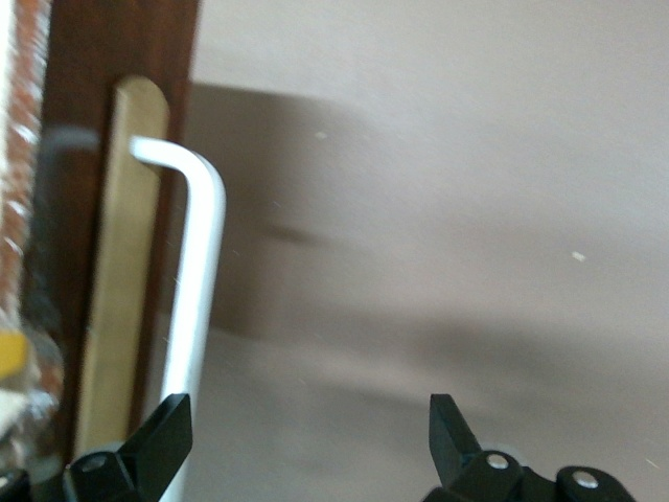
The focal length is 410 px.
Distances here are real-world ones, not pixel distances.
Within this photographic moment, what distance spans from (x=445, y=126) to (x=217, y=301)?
0.20 m

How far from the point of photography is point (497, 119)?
264mm

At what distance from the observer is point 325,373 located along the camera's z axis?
296 mm

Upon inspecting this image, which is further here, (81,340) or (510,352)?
(510,352)

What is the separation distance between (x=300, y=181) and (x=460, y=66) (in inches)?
5.14

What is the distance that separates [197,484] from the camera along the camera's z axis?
12.53 inches

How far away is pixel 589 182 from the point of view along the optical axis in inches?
10.23

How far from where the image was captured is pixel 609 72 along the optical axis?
0.25 meters

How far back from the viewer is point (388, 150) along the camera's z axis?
10.84 inches

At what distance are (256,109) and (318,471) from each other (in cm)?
26.9

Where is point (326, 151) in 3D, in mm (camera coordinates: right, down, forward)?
(-8, -72, 281)

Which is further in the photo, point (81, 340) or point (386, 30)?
point (386, 30)

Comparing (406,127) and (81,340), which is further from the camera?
(406,127)

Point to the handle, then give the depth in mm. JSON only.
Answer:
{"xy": [193, 261], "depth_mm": 146}

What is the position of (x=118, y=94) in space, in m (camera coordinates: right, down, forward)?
(-0.075, -0.055, 0.138)

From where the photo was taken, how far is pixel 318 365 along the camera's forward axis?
0.30 metres

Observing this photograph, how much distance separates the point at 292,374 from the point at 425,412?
0.10m

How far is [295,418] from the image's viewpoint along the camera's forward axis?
11.90 inches
